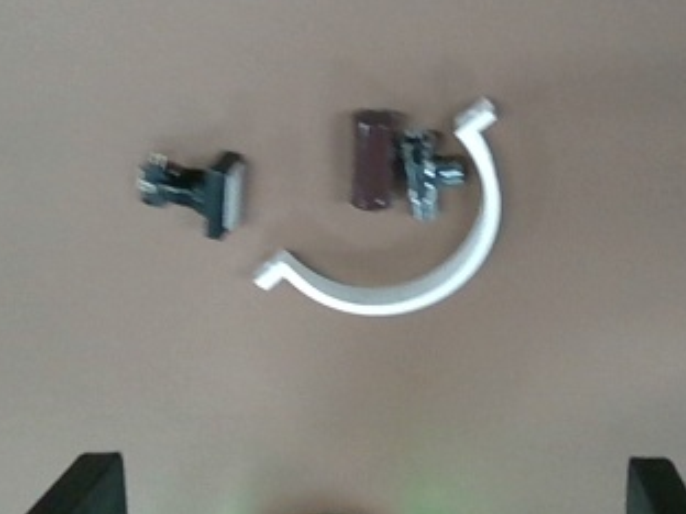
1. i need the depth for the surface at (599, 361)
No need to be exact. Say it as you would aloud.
Six hundred thirty-nine millimetres
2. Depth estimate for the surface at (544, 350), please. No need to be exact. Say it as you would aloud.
Six hundred thirty-five millimetres
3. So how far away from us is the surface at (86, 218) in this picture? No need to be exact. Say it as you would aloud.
Five hundred ninety-two millimetres
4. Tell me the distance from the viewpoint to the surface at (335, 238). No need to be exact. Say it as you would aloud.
Five hundred ninety-four millimetres
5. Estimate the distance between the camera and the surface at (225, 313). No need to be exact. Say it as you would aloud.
Six hundred twenty-six millimetres
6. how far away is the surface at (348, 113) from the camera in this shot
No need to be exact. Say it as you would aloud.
Five hundred forty-nine millimetres
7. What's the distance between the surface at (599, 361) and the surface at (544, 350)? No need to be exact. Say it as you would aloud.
Forty-four millimetres
